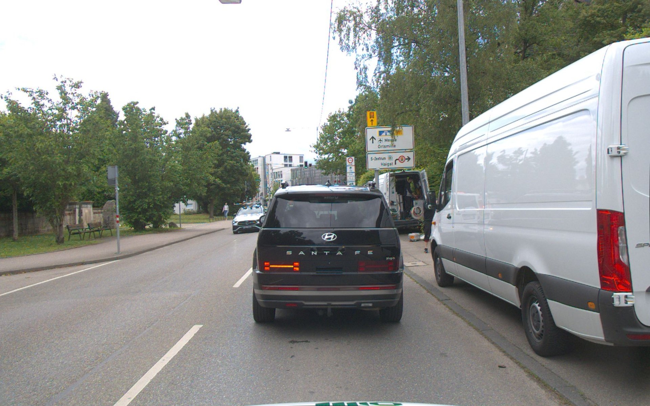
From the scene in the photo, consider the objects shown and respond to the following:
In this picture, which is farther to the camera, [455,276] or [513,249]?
[455,276]

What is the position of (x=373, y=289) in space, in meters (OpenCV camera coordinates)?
(0.48, 0.96, 6.13)

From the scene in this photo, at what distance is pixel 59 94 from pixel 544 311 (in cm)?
2139

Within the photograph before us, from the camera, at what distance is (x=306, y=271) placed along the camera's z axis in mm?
6039

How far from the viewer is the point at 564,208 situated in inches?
186

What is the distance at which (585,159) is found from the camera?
4.40 meters

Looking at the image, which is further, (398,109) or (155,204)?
(155,204)

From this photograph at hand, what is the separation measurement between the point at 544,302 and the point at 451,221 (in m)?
3.44

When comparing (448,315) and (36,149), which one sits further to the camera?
(36,149)

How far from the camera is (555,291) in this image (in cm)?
492

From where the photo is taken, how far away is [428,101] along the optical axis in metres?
19.7

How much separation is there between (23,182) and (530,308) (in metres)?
21.9

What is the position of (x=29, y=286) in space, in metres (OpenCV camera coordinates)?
(-6.67, 1.82, 12.12)

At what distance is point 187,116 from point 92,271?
21.1 meters

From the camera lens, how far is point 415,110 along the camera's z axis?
72.4 feet

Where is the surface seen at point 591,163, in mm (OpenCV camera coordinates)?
(2056, -269, 4303)

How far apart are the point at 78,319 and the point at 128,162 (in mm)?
27980

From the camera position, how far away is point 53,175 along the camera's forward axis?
21357mm

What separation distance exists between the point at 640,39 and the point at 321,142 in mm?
58547

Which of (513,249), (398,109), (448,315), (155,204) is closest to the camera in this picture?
(513,249)

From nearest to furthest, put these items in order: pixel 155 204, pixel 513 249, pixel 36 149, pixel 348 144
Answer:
pixel 513 249, pixel 36 149, pixel 155 204, pixel 348 144

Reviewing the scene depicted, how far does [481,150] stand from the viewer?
7.20 meters

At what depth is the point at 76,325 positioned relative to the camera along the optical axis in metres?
7.12
